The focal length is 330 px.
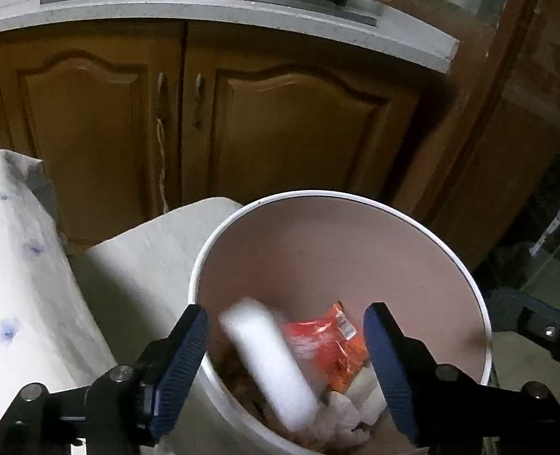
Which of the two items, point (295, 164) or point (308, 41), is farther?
point (295, 164)

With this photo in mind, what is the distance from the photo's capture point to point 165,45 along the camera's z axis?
1.614 ft

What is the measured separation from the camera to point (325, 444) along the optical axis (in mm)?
228

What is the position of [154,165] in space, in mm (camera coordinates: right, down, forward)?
(-271, -133, 669)

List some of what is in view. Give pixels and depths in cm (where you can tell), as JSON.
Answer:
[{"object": "orange wrapper", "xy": [326, 346], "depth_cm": 30.2}, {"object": "white foam block", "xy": [267, 362]}, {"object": "white round bin", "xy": [471, 281], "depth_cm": 21.8}]

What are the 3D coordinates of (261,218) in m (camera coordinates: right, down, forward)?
(-0.014, -0.007, 0.243)

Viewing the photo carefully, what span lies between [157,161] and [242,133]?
196 millimetres

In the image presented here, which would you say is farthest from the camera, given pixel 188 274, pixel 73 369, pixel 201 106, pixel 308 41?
pixel 201 106

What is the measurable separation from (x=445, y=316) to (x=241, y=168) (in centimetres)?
54.1

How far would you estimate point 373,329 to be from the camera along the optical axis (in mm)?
107

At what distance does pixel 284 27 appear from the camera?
0.466 m

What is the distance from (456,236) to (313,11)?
56.2cm

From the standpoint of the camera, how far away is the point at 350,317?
12.97 inches

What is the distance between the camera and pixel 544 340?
109 millimetres

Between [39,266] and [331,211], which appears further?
[331,211]

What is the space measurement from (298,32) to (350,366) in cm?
48.8

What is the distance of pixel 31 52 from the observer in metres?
0.456

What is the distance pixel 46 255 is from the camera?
0.684 feet
